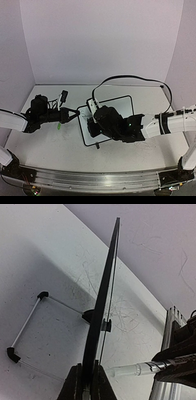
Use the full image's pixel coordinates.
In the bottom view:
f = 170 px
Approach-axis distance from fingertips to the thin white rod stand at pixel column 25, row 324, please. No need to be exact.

The thin white rod stand at pixel column 25, row 324: 159 mm.

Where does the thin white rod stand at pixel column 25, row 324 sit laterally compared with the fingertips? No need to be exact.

109 mm left, approximately.

